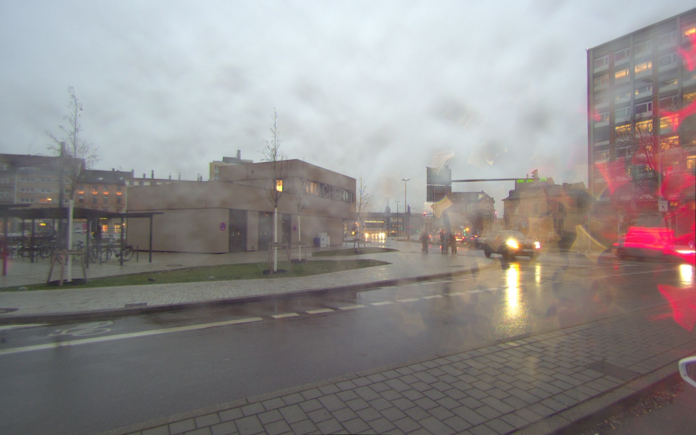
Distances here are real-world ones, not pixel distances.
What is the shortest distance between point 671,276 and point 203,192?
23.2 metres

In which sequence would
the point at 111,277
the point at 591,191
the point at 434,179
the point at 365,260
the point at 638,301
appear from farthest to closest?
the point at 591,191 → the point at 434,179 → the point at 365,260 → the point at 111,277 → the point at 638,301

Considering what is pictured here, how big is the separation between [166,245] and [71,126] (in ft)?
48.5

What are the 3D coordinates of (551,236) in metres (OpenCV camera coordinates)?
(31.84, 2.48, 56.67)

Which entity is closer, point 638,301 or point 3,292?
point 638,301

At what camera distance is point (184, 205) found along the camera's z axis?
2414cm

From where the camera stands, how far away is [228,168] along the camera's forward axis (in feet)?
113

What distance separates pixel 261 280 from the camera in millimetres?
10015

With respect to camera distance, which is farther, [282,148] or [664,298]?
[282,148]

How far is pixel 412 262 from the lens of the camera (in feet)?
52.4

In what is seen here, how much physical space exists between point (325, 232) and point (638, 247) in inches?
947

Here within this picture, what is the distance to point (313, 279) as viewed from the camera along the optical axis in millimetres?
10288

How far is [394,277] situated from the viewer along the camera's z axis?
10597 millimetres

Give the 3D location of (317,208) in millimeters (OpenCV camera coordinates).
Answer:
(-3251, -1082, 34722)

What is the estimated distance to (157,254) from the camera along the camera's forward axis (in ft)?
67.5

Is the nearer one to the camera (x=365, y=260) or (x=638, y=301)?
(x=638, y=301)

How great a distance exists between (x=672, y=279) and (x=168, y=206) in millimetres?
26369

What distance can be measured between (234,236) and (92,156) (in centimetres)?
1384

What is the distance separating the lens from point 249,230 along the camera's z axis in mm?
25752

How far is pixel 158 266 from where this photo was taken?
15.9 metres

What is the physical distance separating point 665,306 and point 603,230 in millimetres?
65388

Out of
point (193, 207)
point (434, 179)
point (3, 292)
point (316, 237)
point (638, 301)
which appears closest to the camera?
point (638, 301)

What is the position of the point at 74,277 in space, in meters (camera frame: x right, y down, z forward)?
(-8.76, 1.76, 11.34)
